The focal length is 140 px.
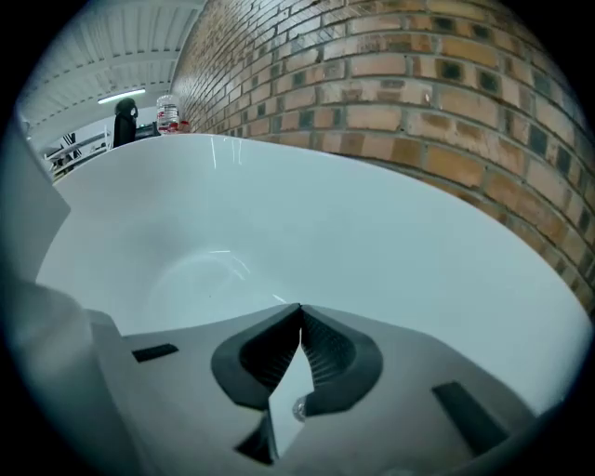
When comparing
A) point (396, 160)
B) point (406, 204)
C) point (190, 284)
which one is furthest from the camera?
point (190, 284)

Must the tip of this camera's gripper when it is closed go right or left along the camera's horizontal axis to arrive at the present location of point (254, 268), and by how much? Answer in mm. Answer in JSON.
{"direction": "left", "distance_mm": 150}

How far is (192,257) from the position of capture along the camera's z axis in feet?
1.716

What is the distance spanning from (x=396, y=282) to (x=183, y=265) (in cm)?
72.8

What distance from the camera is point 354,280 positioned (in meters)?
0.286

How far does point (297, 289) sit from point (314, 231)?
0.178 meters

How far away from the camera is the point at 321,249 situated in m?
0.325

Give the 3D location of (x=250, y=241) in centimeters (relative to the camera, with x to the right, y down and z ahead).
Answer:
(-16.9, 2.2, 47.5)

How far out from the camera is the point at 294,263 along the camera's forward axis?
1.269ft

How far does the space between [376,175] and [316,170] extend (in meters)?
0.123

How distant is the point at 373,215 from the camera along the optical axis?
0.758 ft

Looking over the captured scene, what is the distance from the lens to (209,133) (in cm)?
68.1

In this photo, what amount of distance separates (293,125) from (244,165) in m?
0.218

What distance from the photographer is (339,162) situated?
0.249 metres

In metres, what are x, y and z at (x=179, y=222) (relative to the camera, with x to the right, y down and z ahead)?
(-0.518, -0.053, 0.503)

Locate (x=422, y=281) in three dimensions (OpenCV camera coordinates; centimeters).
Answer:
(21.7, 8.1, 19.2)

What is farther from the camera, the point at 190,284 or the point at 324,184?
the point at 190,284

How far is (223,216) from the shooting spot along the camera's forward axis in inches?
20.63

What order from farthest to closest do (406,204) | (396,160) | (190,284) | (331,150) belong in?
(190,284) > (331,150) > (396,160) > (406,204)

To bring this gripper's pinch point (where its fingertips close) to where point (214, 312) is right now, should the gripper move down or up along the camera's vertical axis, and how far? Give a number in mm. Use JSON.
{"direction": "down", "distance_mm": 199}

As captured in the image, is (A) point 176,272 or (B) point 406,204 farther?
(A) point 176,272

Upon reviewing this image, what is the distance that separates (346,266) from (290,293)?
19.5 centimetres

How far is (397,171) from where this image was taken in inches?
8.60

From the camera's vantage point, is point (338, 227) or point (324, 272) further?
point (324, 272)

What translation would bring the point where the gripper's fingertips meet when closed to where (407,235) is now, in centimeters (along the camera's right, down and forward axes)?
(18.7, -5.2, 9.1)

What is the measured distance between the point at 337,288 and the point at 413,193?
252 mm

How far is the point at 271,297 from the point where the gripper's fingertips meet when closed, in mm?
347
